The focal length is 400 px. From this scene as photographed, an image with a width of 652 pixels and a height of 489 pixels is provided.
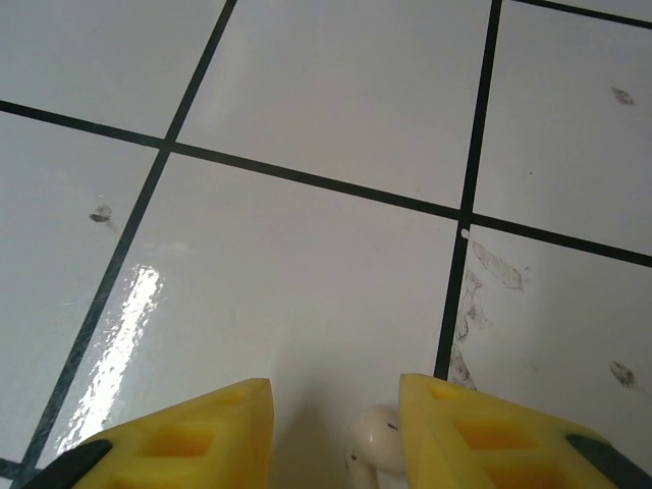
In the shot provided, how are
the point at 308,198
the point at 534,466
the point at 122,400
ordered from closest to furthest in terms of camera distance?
the point at 534,466 → the point at 122,400 → the point at 308,198

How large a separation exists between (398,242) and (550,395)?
60 mm

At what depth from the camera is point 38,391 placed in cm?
10.8

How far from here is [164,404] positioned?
0.11 m

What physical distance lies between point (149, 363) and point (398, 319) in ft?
0.23

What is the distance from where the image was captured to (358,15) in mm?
153

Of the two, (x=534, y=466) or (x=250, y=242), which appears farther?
(x=250, y=242)

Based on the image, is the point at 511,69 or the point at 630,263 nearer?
the point at 630,263

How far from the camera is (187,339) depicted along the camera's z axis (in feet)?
0.37

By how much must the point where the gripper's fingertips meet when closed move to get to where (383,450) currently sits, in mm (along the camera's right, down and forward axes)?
(13, 19, 12)

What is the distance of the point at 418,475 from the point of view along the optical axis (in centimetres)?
7.6

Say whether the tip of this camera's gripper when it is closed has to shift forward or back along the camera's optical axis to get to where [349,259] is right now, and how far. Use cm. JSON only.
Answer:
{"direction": "forward", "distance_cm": 2.9}

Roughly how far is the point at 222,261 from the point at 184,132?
0.156 ft

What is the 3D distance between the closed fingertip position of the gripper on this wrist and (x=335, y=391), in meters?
0.02

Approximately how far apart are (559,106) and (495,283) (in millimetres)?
73

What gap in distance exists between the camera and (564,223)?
0.421 ft

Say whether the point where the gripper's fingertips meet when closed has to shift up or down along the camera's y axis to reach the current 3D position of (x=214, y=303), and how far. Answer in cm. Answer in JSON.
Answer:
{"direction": "up", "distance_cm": 1.9}

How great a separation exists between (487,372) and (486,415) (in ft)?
0.16

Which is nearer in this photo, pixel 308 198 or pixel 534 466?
pixel 534 466

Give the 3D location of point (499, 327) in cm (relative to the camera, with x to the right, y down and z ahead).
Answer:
(5.1, 2.3, 11.7)

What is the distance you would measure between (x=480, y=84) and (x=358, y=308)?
9.4 centimetres

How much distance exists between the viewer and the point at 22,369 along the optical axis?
0.11 metres

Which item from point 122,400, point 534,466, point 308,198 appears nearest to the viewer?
point 534,466

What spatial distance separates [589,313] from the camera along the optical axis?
4.70 inches

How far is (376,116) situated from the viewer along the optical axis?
139 mm

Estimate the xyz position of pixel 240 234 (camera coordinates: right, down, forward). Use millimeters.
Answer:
(-26, -4, 124)

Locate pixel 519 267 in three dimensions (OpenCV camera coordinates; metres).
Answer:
(0.059, 0.006, 0.123)
